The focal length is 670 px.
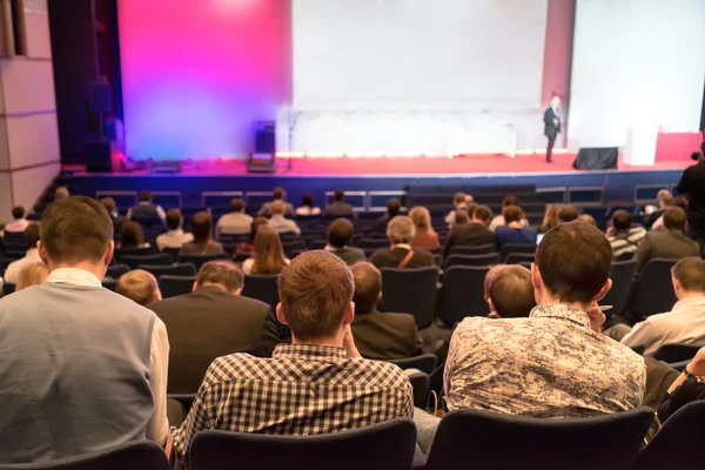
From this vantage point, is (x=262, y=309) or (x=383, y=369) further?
(x=262, y=309)

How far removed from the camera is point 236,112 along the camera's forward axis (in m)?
14.3

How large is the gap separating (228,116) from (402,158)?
3836mm

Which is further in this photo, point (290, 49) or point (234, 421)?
point (290, 49)

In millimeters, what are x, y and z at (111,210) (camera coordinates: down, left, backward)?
(-285, 2862, -7949)

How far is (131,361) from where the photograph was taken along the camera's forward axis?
2.02 metres

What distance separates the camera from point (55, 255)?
7.06 feet

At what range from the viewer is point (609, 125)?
1509cm

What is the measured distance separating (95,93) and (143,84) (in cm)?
185

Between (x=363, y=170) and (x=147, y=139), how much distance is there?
4848mm

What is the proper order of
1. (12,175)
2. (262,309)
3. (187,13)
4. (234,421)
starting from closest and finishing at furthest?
(234,421) < (262,309) < (12,175) < (187,13)

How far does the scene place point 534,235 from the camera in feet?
23.1

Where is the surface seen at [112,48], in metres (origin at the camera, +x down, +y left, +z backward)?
(-3.74, 4.83, -13.47)

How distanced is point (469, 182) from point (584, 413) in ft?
34.0

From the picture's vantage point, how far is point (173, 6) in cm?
1366

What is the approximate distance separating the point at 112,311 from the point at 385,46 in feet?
42.5

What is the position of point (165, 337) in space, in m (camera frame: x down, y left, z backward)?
(0.33, 0.60, -2.13)

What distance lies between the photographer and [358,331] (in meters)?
3.39

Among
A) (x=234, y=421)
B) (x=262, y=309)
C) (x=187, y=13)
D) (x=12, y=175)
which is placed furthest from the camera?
(x=187, y=13)

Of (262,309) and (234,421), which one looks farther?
(262,309)

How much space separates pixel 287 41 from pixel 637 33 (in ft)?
25.3

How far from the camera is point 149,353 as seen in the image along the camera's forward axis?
6.88 ft

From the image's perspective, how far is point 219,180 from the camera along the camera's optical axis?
40.2 feet
